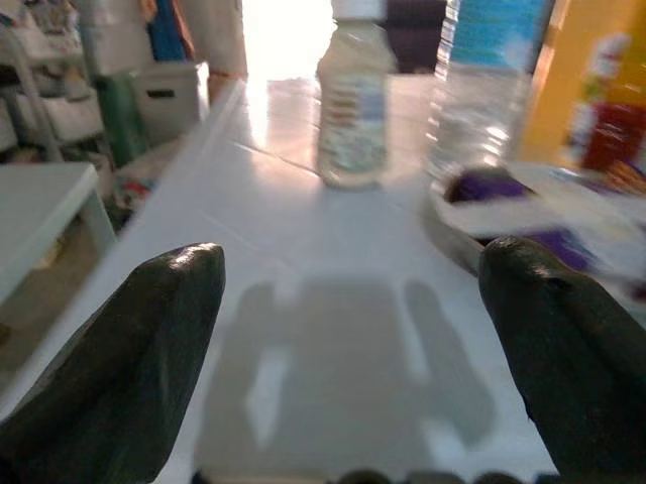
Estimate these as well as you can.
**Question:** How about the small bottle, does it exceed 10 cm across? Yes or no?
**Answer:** no

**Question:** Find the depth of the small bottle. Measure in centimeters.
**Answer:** 29.7 cm

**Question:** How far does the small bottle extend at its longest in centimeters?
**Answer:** 11.6 cm

